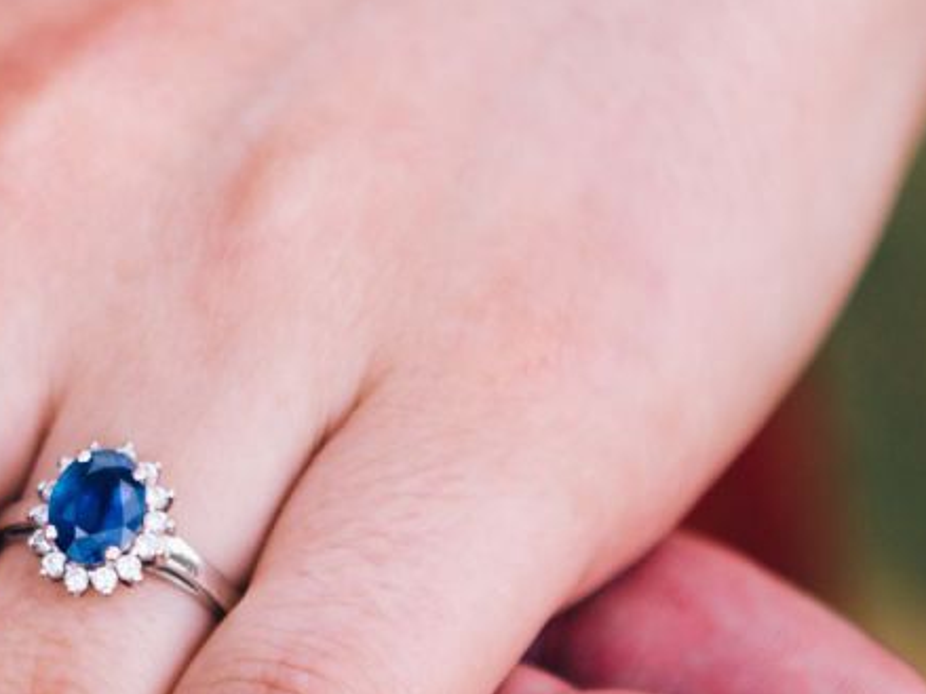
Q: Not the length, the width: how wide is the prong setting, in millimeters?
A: About 11 millimetres
